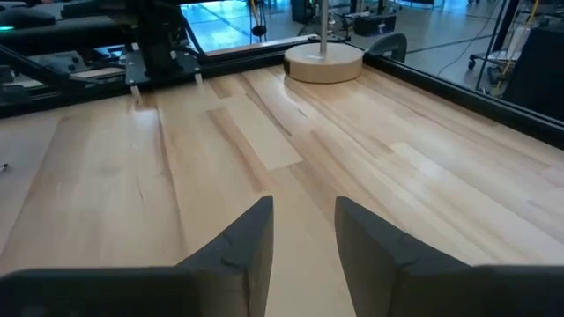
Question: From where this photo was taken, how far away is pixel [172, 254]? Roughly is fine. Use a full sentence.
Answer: Pixel [172, 254] has a depth from the camera of 219 millimeters.

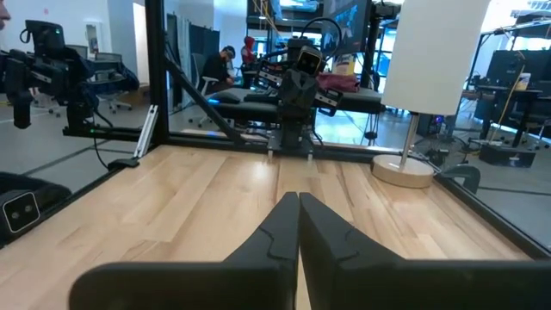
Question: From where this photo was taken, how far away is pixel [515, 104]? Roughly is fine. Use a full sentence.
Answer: Pixel [515, 104] has a depth from the camera of 3615 millimeters.

